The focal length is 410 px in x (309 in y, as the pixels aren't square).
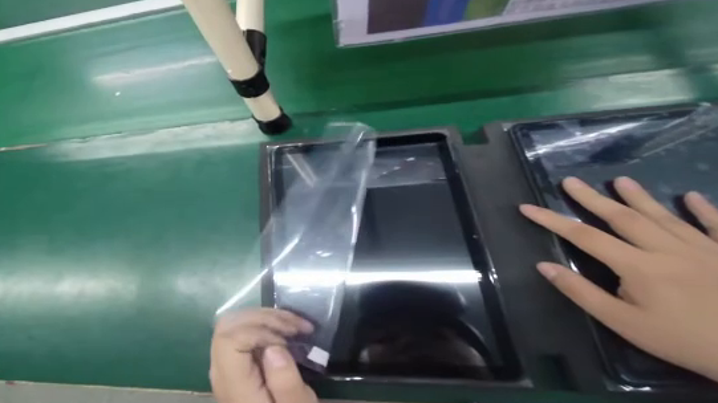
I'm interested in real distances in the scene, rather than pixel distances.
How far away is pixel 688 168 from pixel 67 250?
1.856ft

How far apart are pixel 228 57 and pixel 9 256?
0.407 m

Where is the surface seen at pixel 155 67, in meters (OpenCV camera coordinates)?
(-0.286, -0.253, 0.510)

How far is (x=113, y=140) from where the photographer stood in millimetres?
452

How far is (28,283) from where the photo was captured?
402 millimetres

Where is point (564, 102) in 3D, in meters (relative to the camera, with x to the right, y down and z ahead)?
(0.191, -0.132, 0.454)

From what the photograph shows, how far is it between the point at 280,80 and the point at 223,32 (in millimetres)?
214

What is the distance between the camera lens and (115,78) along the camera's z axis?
50.1 centimetres

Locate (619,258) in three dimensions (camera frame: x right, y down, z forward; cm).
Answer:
(15.8, 4.4, 33.3)

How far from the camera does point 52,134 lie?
1.530 feet

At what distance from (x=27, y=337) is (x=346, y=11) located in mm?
493

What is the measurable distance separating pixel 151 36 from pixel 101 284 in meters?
0.477

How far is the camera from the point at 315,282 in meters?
0.351

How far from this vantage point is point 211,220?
0.402 metres

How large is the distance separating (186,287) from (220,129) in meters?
0.224

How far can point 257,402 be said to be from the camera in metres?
0.268

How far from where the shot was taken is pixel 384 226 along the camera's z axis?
168.5cm

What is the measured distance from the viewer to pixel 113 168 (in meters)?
0.433
